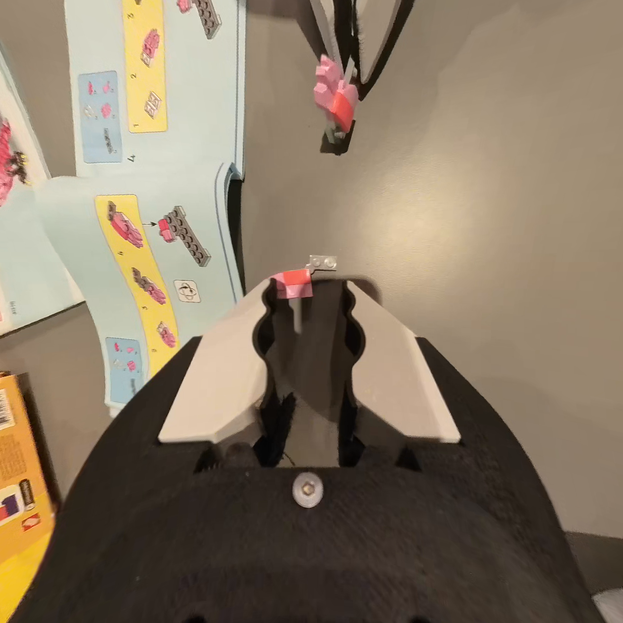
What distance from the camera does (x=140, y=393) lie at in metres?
0.07

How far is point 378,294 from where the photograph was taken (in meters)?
0.15

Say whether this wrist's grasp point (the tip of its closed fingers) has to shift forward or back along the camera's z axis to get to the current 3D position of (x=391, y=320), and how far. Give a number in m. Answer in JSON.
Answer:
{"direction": "back", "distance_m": 0.048}

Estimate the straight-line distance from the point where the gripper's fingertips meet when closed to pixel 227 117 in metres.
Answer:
0.11

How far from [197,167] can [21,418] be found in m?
0.27

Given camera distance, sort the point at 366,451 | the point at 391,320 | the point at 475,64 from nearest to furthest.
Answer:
1. the point at 366,451
2. the point at 391,320
3. the point at 475,64

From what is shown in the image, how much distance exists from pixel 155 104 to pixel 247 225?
96mm

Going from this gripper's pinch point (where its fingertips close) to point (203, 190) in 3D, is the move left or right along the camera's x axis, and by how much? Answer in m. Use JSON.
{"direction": "left", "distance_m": 0.059}

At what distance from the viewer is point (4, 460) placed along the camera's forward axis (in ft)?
0.71

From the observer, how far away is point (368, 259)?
0.500 ft

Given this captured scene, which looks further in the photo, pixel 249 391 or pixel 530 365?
pixel 530 365

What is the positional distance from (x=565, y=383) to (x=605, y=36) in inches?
6.32

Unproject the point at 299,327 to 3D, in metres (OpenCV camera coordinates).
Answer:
(-0.008, 0.010, 0.169)

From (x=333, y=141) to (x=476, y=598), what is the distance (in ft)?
0.57

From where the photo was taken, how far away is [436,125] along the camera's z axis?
0.440 feet

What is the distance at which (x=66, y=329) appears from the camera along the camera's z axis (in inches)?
8.44

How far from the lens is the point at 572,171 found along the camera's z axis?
0.12m

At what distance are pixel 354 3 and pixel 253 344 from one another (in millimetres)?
144

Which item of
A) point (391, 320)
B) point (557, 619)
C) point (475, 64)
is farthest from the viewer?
point (475, 64)

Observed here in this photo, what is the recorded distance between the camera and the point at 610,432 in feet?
0.45

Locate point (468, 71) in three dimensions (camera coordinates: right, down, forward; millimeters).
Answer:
(77, -117, 127)

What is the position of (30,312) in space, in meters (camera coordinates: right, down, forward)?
(-0.227, 0.001, 0.211)

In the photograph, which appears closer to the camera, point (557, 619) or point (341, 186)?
point (557, 619)

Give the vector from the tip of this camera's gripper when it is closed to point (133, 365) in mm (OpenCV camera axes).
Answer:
(-139, 57, 52)

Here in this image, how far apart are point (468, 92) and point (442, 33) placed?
3.1 centimetres

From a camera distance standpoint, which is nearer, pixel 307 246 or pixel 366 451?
pixel 366 451

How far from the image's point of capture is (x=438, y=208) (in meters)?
0.14
